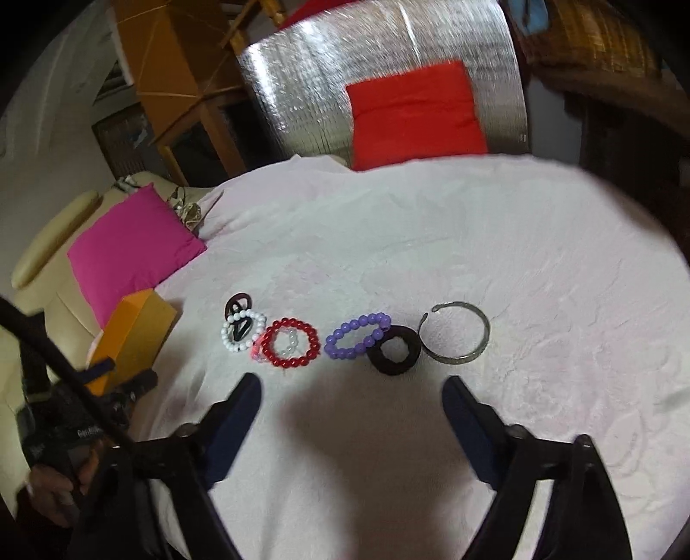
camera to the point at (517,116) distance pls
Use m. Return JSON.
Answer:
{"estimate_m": 0.580}
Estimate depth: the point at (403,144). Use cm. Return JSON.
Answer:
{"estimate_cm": 63.0}
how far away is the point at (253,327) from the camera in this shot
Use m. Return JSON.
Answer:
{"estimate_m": 0.305}
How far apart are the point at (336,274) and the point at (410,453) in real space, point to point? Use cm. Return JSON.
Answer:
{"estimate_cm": 21.9}
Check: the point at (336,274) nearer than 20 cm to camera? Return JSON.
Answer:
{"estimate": false}
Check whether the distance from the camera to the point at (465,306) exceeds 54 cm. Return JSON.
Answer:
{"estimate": false}
